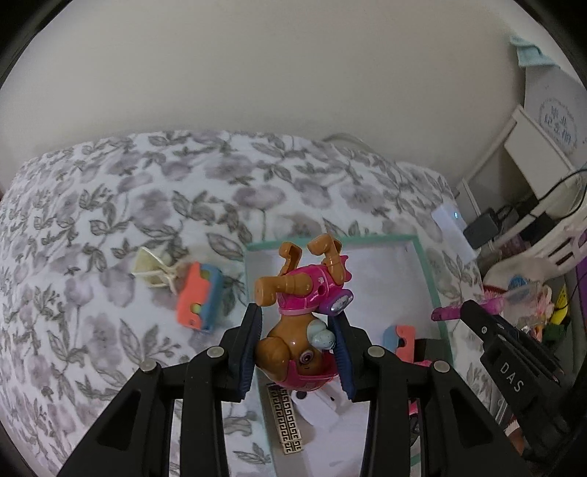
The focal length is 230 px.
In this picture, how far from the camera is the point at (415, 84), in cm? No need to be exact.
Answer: About 28 centimeters.
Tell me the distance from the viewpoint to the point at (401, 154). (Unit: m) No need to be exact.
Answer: About 0.43 meters.
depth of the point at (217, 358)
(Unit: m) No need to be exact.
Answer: About 0.07 meters.
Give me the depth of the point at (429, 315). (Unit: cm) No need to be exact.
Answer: About 26 centimeters.
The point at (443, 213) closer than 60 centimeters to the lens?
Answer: Yes.
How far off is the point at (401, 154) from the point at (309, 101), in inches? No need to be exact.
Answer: About 9 inches.
